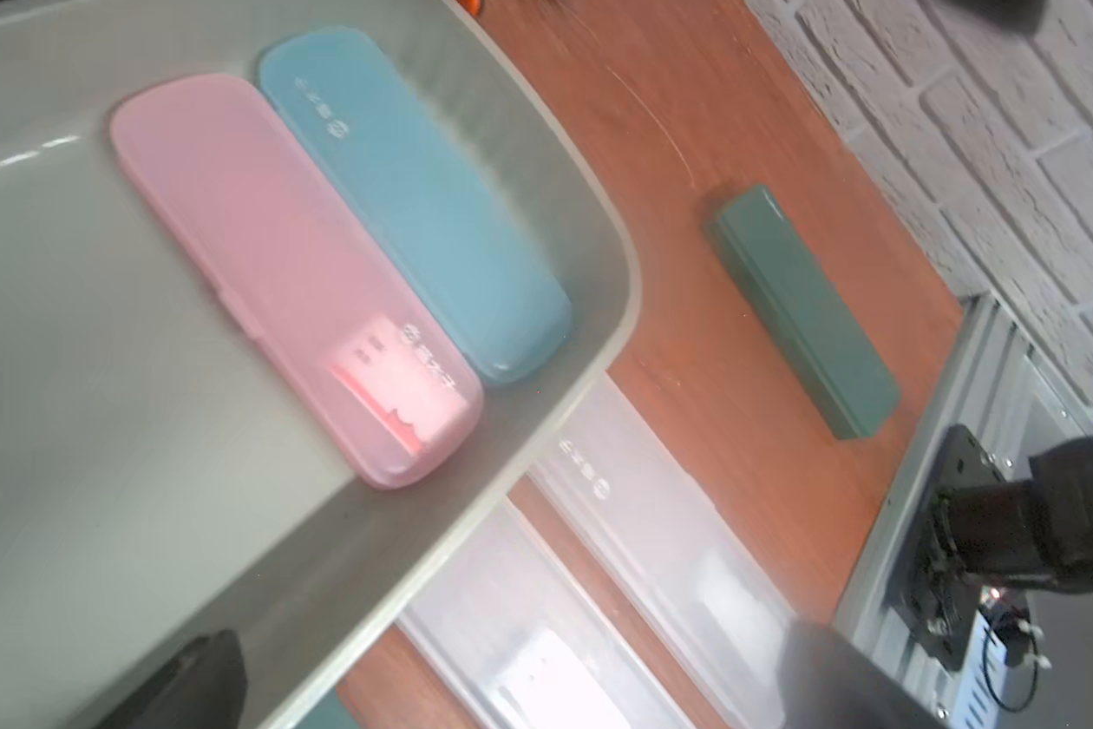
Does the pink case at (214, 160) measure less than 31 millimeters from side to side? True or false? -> False.
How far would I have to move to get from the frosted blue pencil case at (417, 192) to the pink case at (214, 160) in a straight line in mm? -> A string stretched from the frosted blue pencil case at (417, 192) to the pink case at (214, 160) would measure 102 millimeters.
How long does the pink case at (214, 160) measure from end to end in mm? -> Judging from the image, the pink case at (214, 160) is about 218 millimeters long.
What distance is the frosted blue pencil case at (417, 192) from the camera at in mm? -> The frosted blue pencil case at (417, 192) lies at roughly 330 millimeters from the camera.
